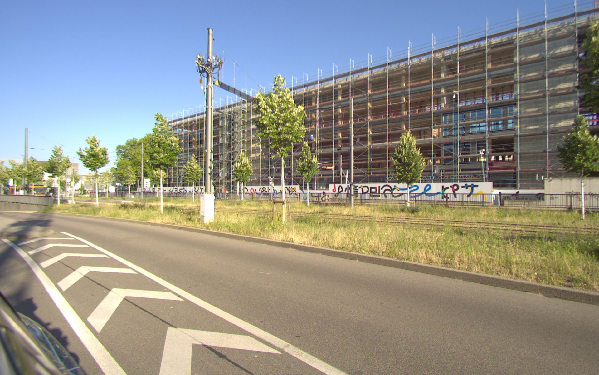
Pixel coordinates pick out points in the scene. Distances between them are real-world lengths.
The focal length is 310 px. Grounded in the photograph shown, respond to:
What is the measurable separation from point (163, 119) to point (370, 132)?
35792 millimetres

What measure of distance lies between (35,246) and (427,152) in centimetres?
5103

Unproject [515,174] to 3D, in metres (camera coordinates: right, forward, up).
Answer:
(25.81, 36.35, 1.34)

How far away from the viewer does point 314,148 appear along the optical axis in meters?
55.7

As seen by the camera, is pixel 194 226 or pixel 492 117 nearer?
pixel 194 226

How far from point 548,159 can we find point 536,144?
2.09m

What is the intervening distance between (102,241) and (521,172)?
136 feet

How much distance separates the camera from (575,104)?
1324 inches

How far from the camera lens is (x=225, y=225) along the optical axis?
11.8 metres

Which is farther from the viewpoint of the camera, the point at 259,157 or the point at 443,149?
the point at 259,157

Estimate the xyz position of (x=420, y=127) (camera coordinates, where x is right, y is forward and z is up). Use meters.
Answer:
(19.92, 49.23, 9.10)

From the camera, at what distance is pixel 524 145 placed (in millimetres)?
36330

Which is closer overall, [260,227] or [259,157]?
[260,227]

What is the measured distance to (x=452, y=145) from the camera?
4110 centimetres

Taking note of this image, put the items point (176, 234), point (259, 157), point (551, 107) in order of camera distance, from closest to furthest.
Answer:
point (176, 234)
point (551, 107)
point (259, 157)

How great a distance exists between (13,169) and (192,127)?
131ft

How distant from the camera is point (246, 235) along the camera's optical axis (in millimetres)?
9822

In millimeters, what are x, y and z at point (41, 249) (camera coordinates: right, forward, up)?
(-6864, 8442, -1648)

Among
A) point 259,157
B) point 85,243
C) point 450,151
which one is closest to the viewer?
point 85,243

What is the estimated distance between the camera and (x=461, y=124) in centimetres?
3903

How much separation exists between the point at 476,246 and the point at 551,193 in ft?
98.5

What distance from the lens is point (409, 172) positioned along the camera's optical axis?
78.5 ft

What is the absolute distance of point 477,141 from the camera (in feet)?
129
